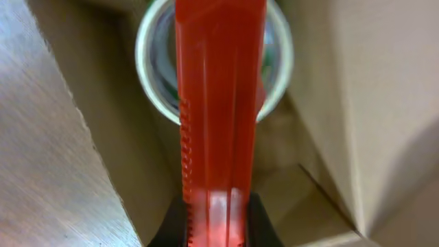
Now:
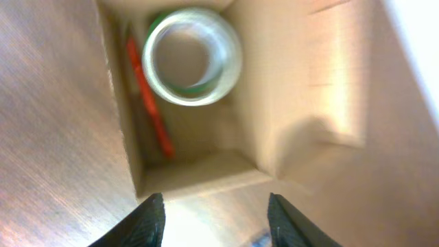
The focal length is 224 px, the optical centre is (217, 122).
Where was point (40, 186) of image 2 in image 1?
[45, 211]
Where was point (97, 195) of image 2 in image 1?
[105, 222]
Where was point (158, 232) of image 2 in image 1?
on the gripper
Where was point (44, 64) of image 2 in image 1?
[26, 78]
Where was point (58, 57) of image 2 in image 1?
[40, 69]
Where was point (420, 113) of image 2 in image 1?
out of view
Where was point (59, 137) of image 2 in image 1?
[56, 161]
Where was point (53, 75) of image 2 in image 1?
[38, 91]
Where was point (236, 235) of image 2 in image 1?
out of view
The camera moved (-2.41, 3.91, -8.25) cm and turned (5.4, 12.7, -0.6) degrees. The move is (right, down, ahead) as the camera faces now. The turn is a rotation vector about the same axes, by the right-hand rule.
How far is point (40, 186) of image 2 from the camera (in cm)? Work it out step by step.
Match in image 1: (45, 211)
Lens distortion: small
With the camera's turn undone = (45, 211) rotated by (-5.4, -12.7, 0.6) degrees = (-67, 260)
Parallax in x = -67 - 40 = -107 px
Pixels from centre = -67 - 217 = -284 px
Depth = (focal length × move right - pixels from centre × move ahead) / parallax = (224 × (-2.41) - (-284) × (-8.25)) / (-107) = (-539.84 - 2343) / (-107) = -2882.84 / (-107) = 26.9 cm
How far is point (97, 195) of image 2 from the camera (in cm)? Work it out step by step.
Match in image 1: (105, 222)
Lens distortion: small
With the camera's turn undone = (105, 222) rotated by (-5.4, -12.7, 0.6) degrees = (24, 266)
Parallax in x = 24 - 97 = -73 px
Pixels from centre = 24 - 217 = -193 px
Depth = (focal length × move right - pixels from centre × move ahead) / parallax = (224 × (-2.41) - (-193) × (-8.25)) / (-73) = (-539.84 - 1592.25) / (-73) = -2132.09 / (-73) = 29.2 cm
